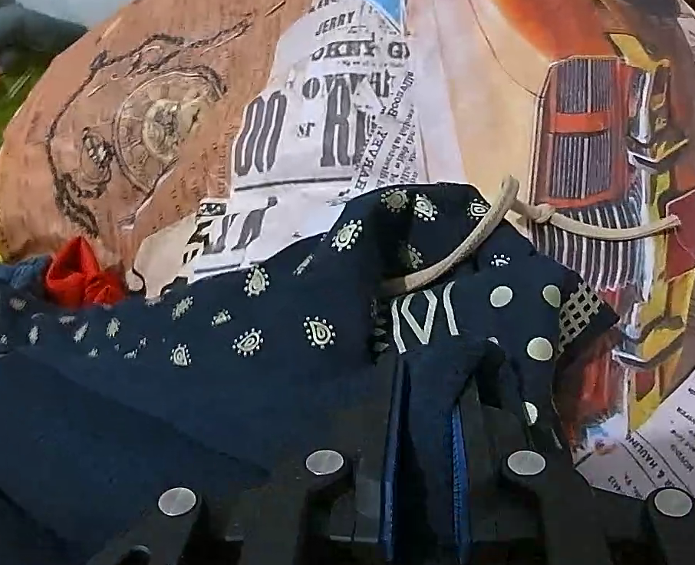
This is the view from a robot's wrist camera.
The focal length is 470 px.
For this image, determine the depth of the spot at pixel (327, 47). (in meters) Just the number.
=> 0.291
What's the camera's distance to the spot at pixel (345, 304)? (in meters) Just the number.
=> 0.159
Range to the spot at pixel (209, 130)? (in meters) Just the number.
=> 0.345
